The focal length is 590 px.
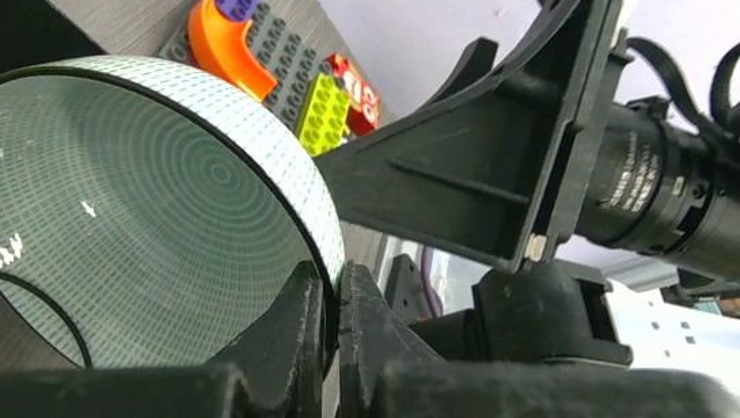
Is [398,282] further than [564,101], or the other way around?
[398,282]

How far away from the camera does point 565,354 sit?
33.7 centimetres

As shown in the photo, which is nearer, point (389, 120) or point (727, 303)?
point (727, 303)

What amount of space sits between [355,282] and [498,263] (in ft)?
0.273

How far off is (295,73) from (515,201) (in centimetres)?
25.9

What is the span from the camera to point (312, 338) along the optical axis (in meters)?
0.094

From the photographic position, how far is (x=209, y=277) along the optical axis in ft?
0.568

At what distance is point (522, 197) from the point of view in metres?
0.195

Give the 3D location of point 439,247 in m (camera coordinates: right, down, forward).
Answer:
(0.023, 0.013, 0.197)

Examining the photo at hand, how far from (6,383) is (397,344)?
6.3 cm

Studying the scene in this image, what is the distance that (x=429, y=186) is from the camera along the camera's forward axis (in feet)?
0.653

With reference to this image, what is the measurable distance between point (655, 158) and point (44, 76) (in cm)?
20.7

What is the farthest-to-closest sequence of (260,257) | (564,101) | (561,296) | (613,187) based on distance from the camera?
(561,296), (613,187), (564,101), (260,257)

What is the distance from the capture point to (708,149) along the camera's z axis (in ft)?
0.773

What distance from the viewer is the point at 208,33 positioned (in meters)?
0.330

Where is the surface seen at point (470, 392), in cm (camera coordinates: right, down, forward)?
(0.6, 1.0, 3.4)

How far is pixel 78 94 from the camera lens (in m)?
0.142

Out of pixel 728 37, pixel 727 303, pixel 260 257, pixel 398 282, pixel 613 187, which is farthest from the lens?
pixel 728 37

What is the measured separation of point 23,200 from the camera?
15.8 cm

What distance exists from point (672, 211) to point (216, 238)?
17.2cm

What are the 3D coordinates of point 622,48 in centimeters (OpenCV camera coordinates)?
(8.6, -5.5, 20.5)

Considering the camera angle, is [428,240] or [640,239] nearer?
[428,240]

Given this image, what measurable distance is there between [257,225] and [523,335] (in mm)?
235
